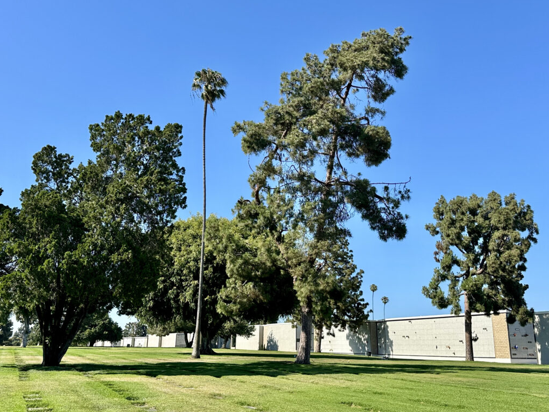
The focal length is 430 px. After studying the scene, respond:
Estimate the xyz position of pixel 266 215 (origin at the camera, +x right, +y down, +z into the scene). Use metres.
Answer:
(-0.42, 0.54, 24.13)

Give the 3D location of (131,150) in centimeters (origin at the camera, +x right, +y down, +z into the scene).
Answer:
(-771, -297, 2334)

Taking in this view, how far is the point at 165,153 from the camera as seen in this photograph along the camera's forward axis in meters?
23.7

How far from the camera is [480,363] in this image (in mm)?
33869

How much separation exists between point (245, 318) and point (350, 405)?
25.8 metres

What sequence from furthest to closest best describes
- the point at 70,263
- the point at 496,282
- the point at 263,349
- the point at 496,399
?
the point at 263,349 → the point at 496,282 → the point at 70,263 → the point at 496,399

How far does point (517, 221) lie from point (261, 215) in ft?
81.6

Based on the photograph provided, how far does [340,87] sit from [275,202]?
8.28 meters

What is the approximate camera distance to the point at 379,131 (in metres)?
23.3

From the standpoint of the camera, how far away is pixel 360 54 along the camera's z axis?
25199mm

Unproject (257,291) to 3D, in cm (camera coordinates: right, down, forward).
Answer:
(-91, 461, 2341)

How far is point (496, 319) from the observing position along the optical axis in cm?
3924

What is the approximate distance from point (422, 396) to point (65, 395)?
8660 mm

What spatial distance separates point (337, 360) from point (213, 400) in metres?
24.9

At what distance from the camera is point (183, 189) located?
22838 millimetres

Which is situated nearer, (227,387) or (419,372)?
(227,387)

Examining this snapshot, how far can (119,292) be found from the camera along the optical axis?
62.9ft

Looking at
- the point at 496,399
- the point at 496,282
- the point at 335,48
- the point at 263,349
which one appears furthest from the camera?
the point at 263,349

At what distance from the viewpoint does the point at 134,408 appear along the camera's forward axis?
8300 mm

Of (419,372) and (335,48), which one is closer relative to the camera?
(419,372)

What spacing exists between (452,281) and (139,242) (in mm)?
27794

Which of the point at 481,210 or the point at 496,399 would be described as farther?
the point at 481,210

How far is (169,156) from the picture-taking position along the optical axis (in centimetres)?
2373
